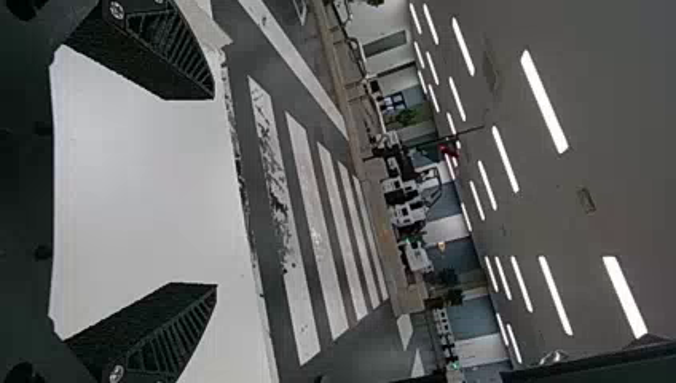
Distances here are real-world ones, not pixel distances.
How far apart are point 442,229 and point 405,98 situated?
604.3cm

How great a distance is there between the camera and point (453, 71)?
8.606m

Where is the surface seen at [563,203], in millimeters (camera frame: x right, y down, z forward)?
(2732, 167, 4269)

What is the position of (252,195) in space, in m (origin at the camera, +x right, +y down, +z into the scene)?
(-0.619, 0.037, 2.363)

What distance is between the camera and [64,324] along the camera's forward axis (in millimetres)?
301

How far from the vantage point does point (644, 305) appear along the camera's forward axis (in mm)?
3121

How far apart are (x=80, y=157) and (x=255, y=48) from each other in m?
3.211

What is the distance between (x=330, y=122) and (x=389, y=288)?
321.8cm

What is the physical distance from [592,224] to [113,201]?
4.428m

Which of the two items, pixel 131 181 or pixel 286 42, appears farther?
pixel 286 42

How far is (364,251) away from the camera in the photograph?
207.97 inches

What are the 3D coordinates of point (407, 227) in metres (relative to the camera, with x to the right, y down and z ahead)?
(1.916, 1.123, 10.406)

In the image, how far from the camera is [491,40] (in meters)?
5.232

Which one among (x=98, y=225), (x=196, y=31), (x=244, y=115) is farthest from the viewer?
(x=244, y=115)

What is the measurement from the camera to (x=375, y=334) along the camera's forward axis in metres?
4.533

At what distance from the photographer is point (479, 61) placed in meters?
6.280

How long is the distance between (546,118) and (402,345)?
4.435m

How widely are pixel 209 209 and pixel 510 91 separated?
5430 millimetres

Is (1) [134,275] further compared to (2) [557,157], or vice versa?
(2) [557,157]

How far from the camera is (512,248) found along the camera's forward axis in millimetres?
7869

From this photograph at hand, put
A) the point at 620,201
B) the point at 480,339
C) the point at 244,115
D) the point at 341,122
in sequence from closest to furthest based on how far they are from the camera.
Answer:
1. the point at 244,115
2. the point at 620,201
3. the point at 341,122
4. the point at 480,339

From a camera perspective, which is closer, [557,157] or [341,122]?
[557,157]

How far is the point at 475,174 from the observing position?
31.417ft
